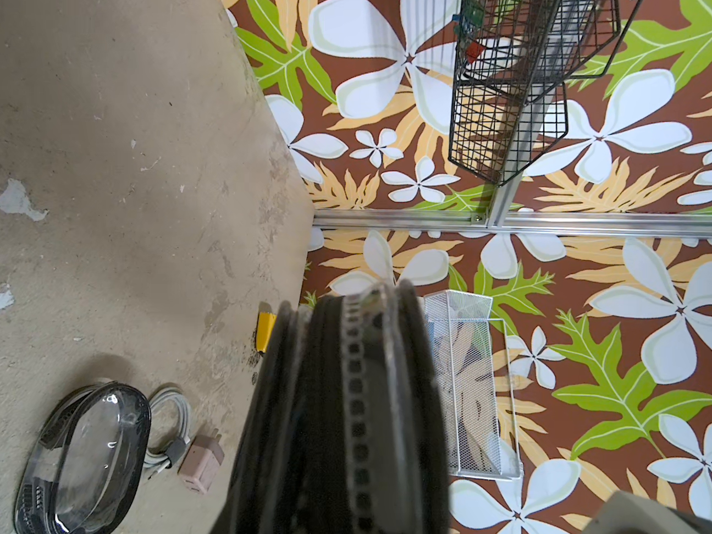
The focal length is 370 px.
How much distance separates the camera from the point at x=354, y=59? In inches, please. Somewhere near 20.2 inches.
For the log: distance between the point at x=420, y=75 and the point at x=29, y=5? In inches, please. That's roughly 17.3 inches.
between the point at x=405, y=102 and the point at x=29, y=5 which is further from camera It would be the point at x=405, y=102.
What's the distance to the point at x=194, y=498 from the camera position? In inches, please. Approximately 16.6 inches.
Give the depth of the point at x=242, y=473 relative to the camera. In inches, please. The camera is 2.5 inches from the point at x=242, y=473.
